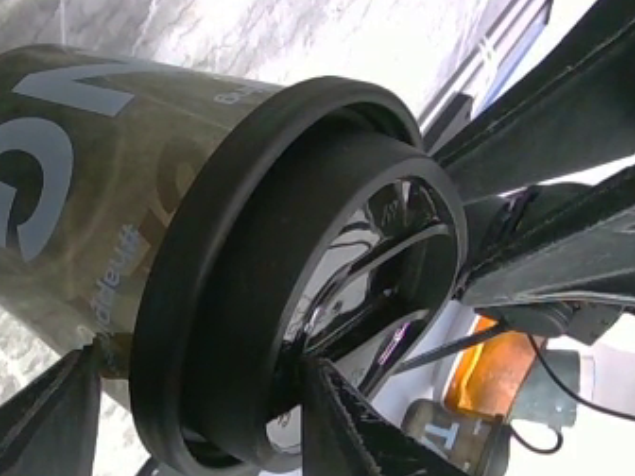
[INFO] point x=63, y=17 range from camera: 195 millimeters
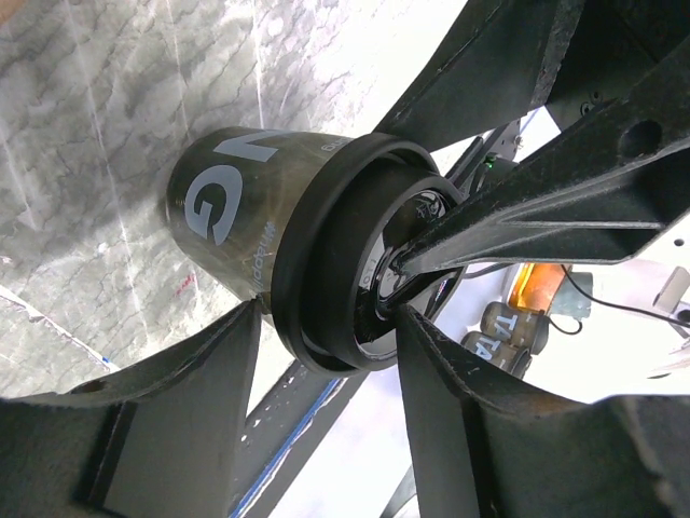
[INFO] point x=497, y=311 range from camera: 749 millimeters
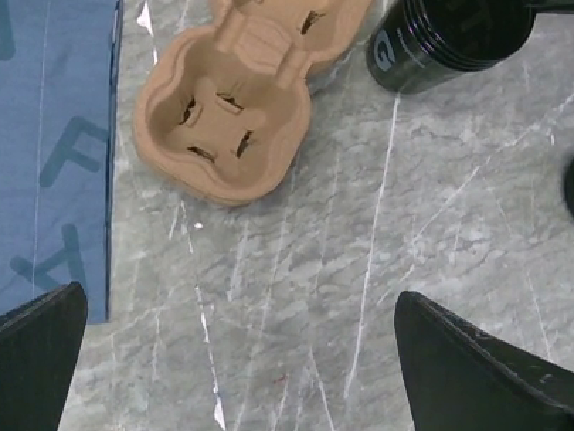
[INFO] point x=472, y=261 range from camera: 474 millimeters
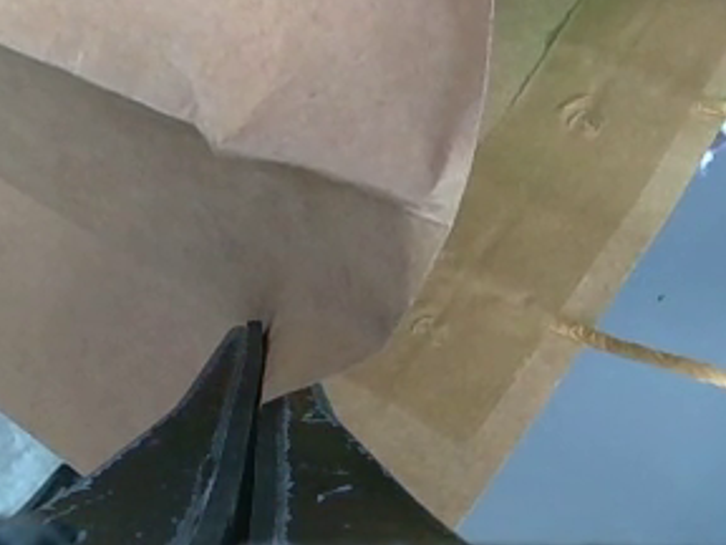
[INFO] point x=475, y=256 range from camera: 236 millimeters
